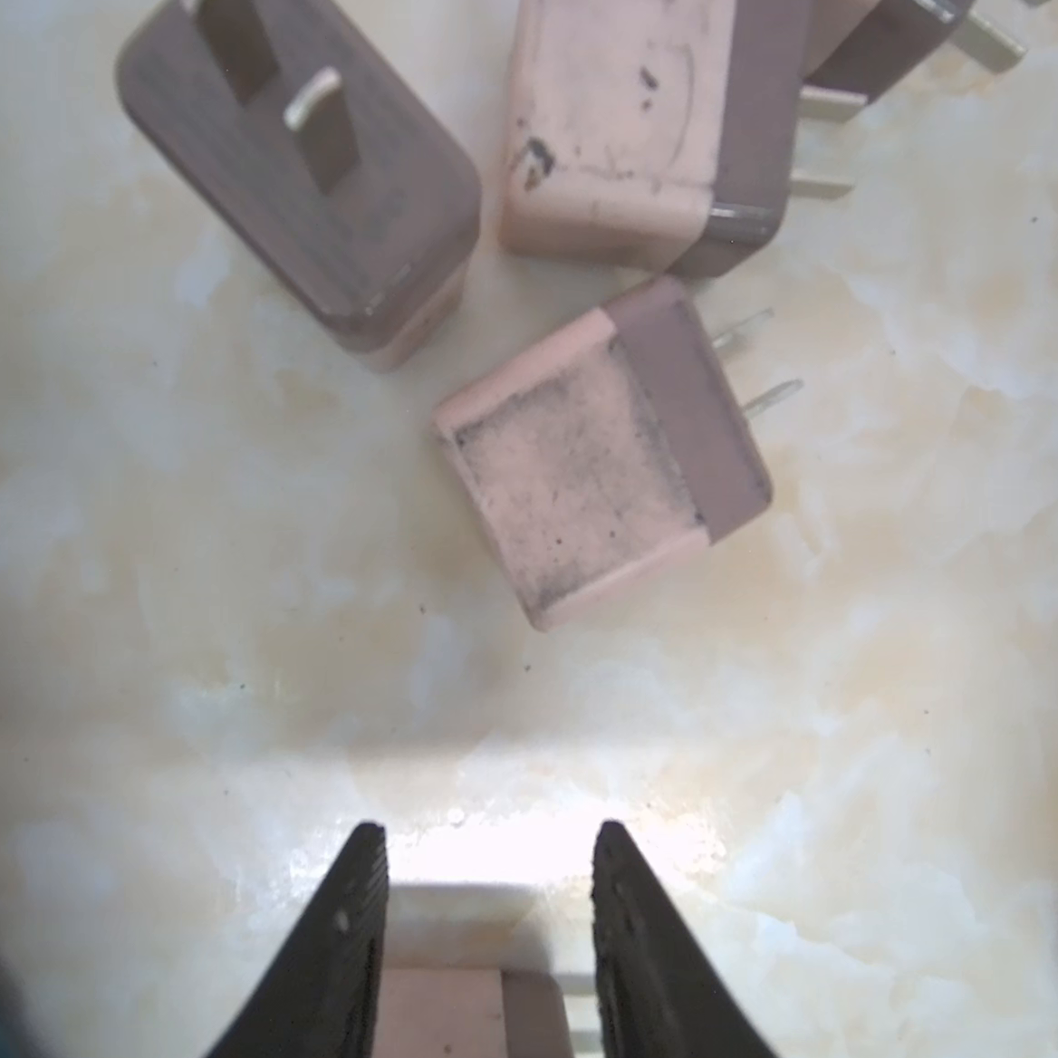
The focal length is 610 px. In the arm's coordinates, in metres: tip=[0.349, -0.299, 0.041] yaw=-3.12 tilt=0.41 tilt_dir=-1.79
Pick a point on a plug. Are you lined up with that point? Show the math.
Plug: at (347, 235)
Where the gripper would land: (480, 768)
Offset right in the picture ≈ -0.019 m
Offset up in the picture ≈ 0.083 m
Picture right, in the arm's axes = (cos(yaw), sin(yaw)) = (cos(-3.12), sin(-3.12)) = (-1.000, -0.022)
Picture up, in the arm's axes = (-sin(yaw), cos(yaw)) = (0.022, -1.000)
Move = offset right × picture right + offset up × picture up = -0.019 × (-1.000, -0.022) + 0.083 × (0.022, -1.000) = (0.021, -0.083) m
New position = tip + move = (0.349, -0.299) + (0.021, -0.083) = (0.370, -0.382) m
Length of the move = √(0.021² + (-0.083)²) = 0.086 m
Lined up (within 0.02 m)? 0.086 ≥ 0.02, so no
